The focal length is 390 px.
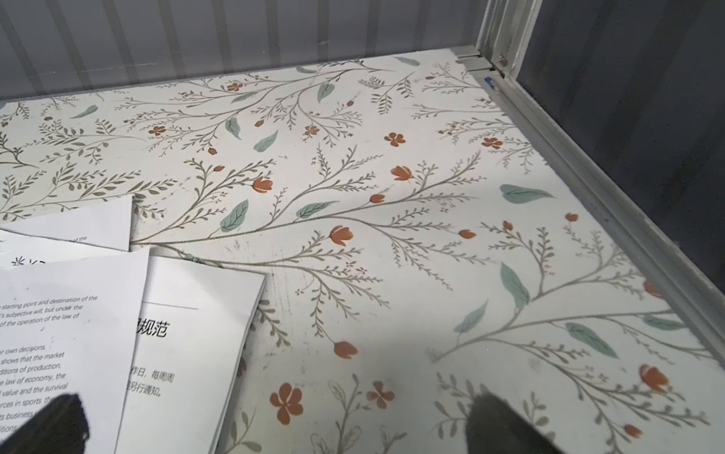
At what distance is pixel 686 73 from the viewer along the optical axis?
1.021 feet

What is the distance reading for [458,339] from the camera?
22.9cm

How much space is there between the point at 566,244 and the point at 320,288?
155 millimetres

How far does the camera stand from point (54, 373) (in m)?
0.19

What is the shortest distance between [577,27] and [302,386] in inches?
14.91

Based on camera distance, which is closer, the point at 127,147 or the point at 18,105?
the point at 127,147

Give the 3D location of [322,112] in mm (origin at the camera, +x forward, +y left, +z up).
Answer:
(359, 39, 99)

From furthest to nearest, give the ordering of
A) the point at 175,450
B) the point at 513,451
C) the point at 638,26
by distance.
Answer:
the point at 638,26 → the point at 175,450 → the point at 513,451

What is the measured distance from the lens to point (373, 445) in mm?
192

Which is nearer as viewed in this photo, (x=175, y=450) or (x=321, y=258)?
(x=175, y=450)

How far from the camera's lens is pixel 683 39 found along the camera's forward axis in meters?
0.31

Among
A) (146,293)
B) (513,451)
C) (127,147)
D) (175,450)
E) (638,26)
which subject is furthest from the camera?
(638,26)

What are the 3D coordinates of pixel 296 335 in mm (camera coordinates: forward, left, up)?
(220, 39, -55)

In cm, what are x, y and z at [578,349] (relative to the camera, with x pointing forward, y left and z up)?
(23.3, -10.4, -5.6)

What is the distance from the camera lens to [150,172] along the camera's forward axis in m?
0.29

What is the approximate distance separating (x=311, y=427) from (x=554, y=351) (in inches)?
5.06

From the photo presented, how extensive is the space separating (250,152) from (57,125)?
20.3 centimetres

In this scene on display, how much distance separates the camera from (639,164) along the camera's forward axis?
0.35 metres

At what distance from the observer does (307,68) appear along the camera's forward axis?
40.9cm

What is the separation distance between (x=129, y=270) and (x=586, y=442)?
0.25 metres

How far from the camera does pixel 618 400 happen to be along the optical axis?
0.718ft

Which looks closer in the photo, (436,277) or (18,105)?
(436,277)

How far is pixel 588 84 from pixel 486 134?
0.378ft
